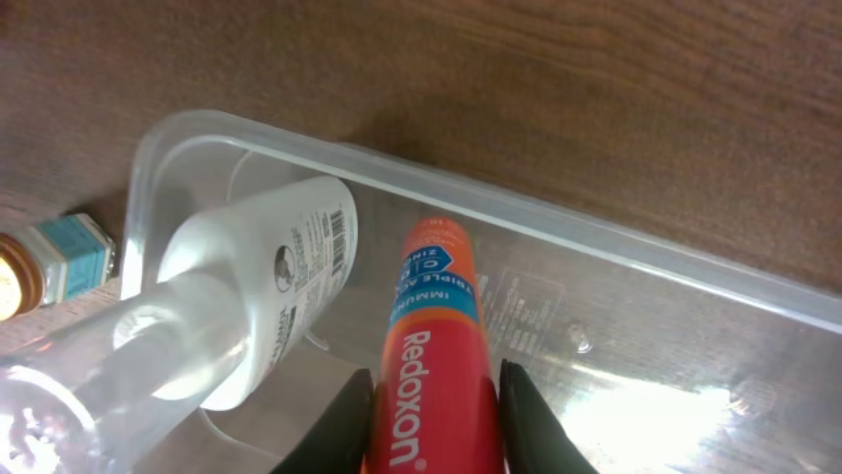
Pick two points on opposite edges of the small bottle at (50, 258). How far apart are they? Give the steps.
Actual span ≈ 3.9 cm
Endpoints: (41, 222), (62, 300)
Span in pixels = sqrt((62 - 41)^2 + (300 - 222)^2) = 81 px
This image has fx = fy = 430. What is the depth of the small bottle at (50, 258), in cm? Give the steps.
Distance from the camera = focal length * actual span / span in pixels = 430 * 3.9 / 81 = 20.7 cm
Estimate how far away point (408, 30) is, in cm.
18.5
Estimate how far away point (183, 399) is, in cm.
9.9
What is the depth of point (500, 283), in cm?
20.7
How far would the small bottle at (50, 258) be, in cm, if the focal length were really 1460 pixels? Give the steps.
Distance from the camera = focal length * actual span / span in pixels = 1460 * 3.9 / 81 = 70.3 cm
